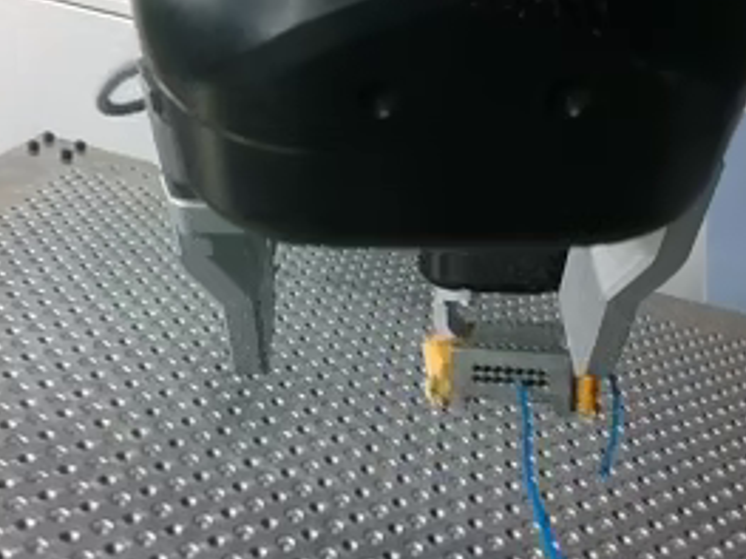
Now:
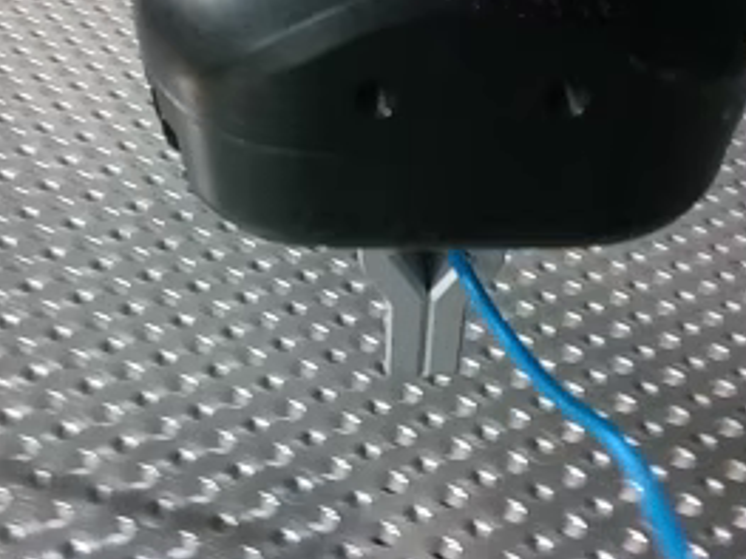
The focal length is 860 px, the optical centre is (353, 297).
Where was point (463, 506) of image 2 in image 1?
out of view
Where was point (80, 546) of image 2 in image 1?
out of view
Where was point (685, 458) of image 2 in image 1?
out of view
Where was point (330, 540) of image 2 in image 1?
out of view
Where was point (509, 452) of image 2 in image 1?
out of view
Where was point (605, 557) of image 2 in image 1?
out of view
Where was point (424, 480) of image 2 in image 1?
out of view
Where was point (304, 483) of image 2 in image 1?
out of view
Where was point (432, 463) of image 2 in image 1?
out of view
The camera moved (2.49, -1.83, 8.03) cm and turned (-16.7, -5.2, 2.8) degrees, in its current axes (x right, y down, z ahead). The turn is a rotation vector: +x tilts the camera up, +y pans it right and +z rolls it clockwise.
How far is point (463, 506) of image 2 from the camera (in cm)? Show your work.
In image 1: out of view, so can't triangulate
Depth ≈ 28.8 cm
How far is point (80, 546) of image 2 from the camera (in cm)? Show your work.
In image 1: out of view, so can't triangulate
Depth ≈ 26.2 cm
